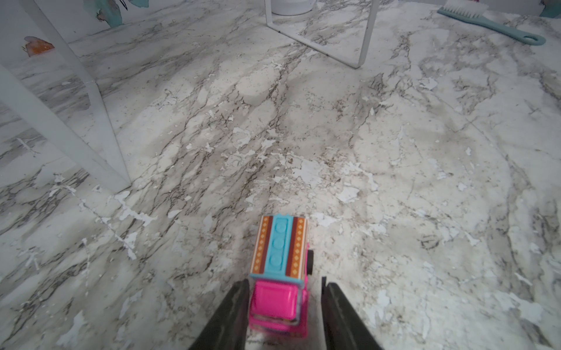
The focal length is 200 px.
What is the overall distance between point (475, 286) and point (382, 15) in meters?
0.44

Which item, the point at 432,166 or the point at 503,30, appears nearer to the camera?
the point at 432,166

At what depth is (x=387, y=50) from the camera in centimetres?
28.3

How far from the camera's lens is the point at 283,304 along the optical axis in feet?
0.27

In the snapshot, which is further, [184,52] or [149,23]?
[149,23]

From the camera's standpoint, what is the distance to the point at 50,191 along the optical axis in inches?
6.15

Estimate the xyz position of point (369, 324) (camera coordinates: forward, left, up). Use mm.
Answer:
(102, -45, -71)

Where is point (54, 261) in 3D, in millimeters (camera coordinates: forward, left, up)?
(125, 145, -50)

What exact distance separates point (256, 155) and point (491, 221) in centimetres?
17.5

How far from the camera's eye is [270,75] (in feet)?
0.83

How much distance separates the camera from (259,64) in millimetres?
269

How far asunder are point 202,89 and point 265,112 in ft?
0.30

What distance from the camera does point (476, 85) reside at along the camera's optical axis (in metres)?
0.23

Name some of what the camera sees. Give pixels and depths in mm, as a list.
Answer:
- pink truck (277, 258): 88 mm

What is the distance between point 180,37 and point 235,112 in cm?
23.6

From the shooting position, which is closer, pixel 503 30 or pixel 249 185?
pixel 249 185

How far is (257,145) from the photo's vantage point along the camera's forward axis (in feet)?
0.59

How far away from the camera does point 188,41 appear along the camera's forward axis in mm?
321
